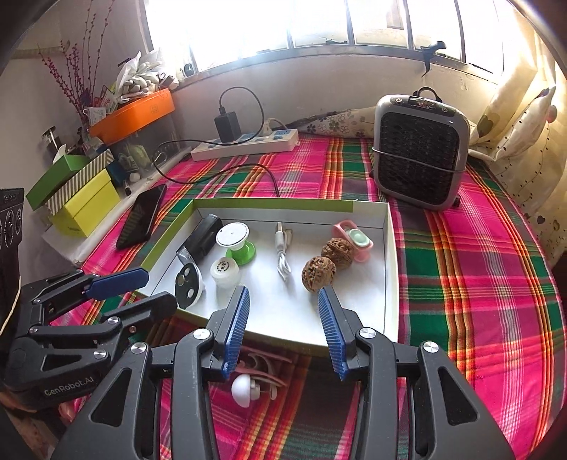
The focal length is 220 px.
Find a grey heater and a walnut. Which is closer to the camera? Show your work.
Grey heater: at (420, 149), depth ~ 19.1 cm
Walnut: at (318, 274), depth ~ 16.9 cm
Comparison: 16.9 < 19.1
Closer to the camera: walnut
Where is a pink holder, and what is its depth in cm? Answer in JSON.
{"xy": [339, 230], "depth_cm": 20.5}
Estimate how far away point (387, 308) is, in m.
0.153
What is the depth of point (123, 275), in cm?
14.2
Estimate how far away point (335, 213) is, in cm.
22.8
